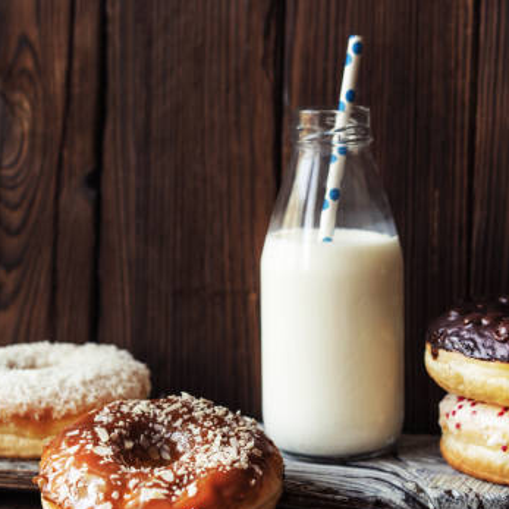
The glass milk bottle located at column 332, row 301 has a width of 5.9 cm.
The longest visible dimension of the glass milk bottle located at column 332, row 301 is 14.4 cm.
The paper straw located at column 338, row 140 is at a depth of 53.0 cm.
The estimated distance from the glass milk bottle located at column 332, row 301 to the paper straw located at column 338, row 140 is 6.7 cm.
